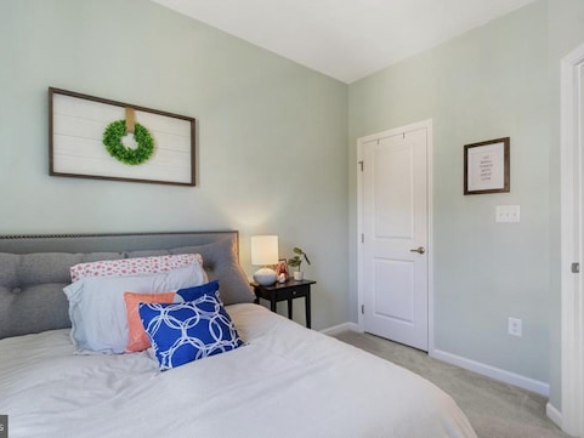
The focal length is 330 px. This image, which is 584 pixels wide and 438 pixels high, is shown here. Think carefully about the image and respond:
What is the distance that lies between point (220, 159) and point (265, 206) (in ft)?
1.87

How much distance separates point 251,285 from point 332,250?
1.06 metres

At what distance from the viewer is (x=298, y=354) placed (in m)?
1.37

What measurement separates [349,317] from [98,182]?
2662mm

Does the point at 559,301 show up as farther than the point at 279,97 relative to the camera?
No

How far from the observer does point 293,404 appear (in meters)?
0.99

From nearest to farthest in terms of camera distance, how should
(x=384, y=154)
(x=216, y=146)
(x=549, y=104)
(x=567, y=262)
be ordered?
1. (x=567, y=262)
2. (x=549, y=104)
3. (x=216, y=146)
4. (x=384, y=154)

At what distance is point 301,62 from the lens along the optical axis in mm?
3225

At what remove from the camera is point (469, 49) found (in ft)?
8.31

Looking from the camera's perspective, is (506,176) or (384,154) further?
(384,154)

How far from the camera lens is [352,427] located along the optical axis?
0.88 meters

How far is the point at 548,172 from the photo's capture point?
6.73 ft

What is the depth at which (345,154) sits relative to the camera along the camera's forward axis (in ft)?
11.9

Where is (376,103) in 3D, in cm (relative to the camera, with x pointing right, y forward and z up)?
(89, 334, 120)

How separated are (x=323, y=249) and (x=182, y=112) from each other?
1811 mm

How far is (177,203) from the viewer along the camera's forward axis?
2.54m

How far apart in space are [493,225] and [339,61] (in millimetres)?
2057

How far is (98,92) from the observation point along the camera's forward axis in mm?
2238

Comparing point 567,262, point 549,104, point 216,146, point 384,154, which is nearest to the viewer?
point 567,262

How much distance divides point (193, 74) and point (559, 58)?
246 cm

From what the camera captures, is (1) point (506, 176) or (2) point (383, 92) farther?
(2) point (383, 92)

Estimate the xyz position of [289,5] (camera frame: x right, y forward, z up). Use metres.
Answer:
(-0.01, 2.38, 1.53)

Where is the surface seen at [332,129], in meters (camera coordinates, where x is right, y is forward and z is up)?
(0.44, 3.51, 0.97)
